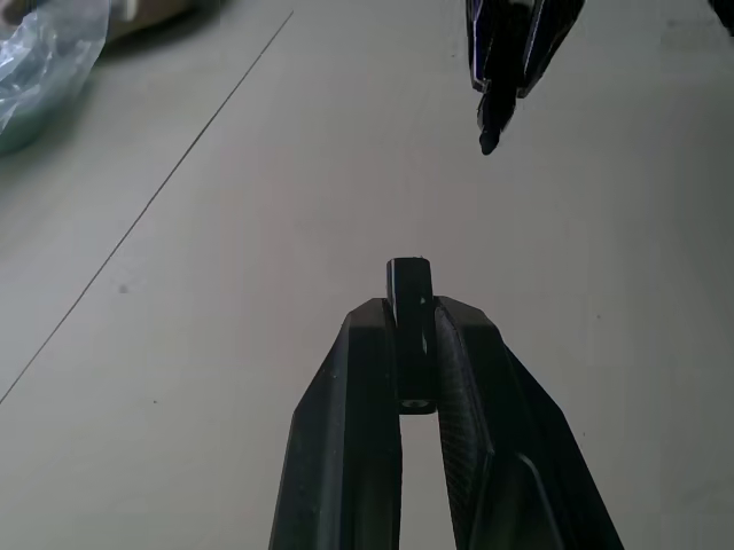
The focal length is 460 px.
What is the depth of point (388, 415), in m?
0.063
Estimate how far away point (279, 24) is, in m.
0.389
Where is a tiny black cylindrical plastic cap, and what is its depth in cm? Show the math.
Location: (408, 301)
Opposite edges: (406, 258), (422, 413)
Apparent size = sqrt((422 - 406)^2 + (413 - 258)^2) = 156 px
Real size: about 3.4 cm
Distance = focal length * real size / apparent size = 460 * 3.4 / 156 = 10.0 cm
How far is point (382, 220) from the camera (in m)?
0.231
